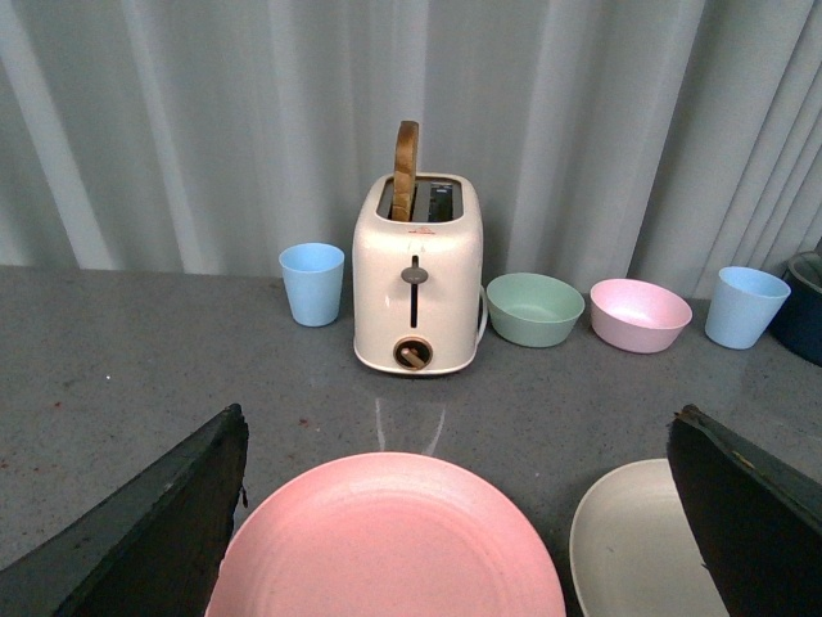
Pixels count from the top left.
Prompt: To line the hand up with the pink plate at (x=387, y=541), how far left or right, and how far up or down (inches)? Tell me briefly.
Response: About 1.0in left and 10.9in down.

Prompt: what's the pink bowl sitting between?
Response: the green bowl and a blue cup

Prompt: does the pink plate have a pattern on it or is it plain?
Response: plain, no pattern

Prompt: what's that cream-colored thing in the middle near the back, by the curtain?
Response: it's a toaster with a slice of bread sticking out of the top.

